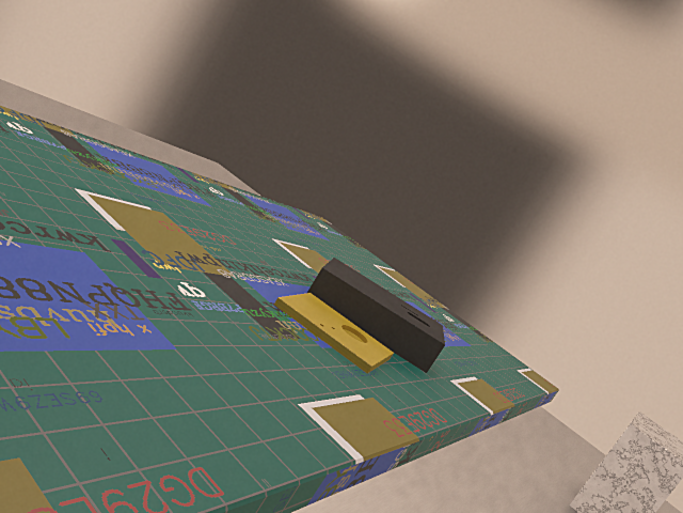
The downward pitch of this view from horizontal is 10°.
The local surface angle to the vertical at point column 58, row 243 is 90°.
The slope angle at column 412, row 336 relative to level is 90°.
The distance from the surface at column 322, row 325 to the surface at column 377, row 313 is 4 inches.
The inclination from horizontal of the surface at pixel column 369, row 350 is 0°.
